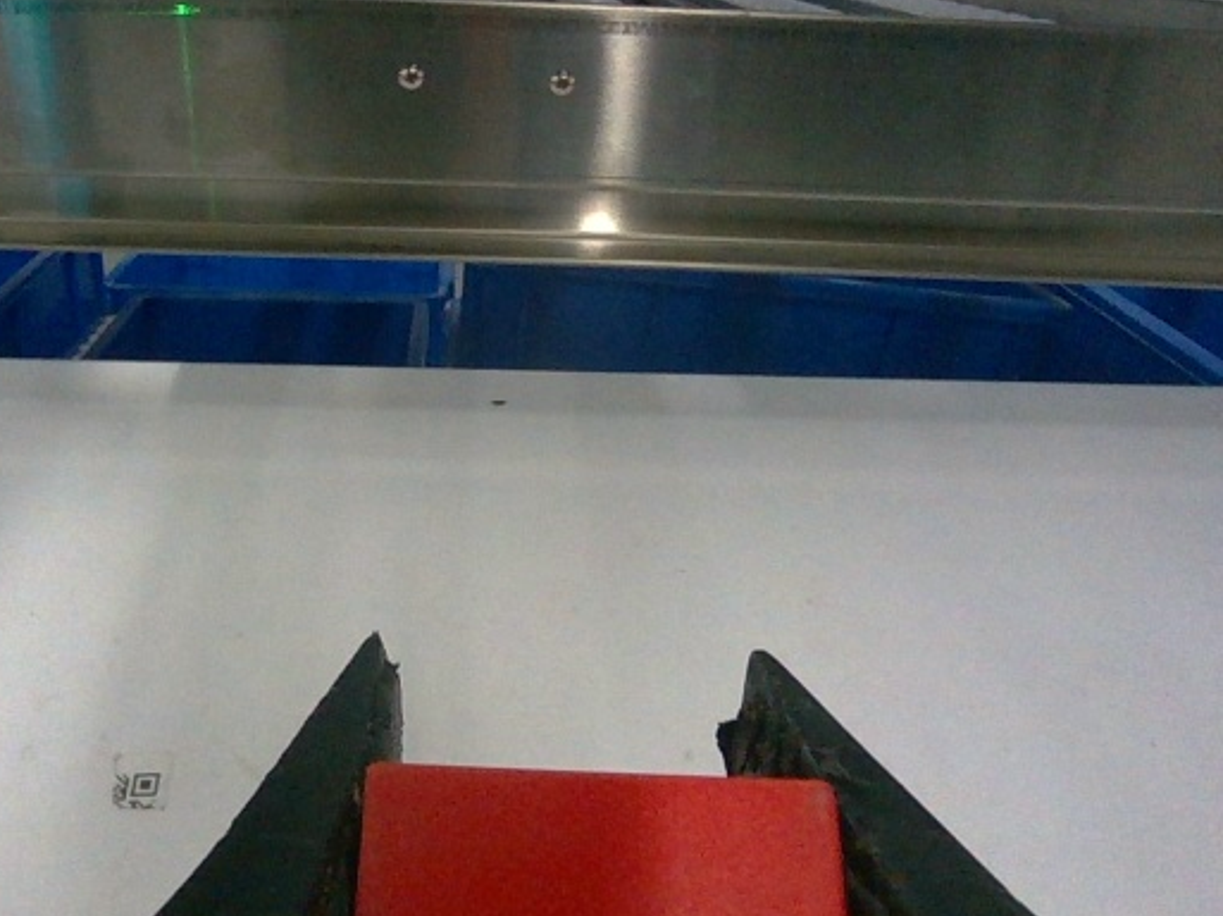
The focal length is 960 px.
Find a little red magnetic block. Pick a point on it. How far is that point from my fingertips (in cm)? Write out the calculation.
Where the fingertips would meet: at (569, 679), depth ~ 10.1 cm
Little red magnetic block: at (516, 886), depth ~ 6.7 cm
Forward = object depth - fingertip depth = 6.7 - 10.1 = -3.4 cm
Right of the fingertips ~ -0.7 cm
Down from the fingertips ~ 0.7 cm
Distance = sqrt(forward**2 + right**2 + down**2) = sqrt((-3.4)**2 + (-0.7)**2 + 0.7**2) = 3.5 cm
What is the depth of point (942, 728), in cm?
33.1
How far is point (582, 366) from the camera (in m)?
0.751
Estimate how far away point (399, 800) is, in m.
0.072
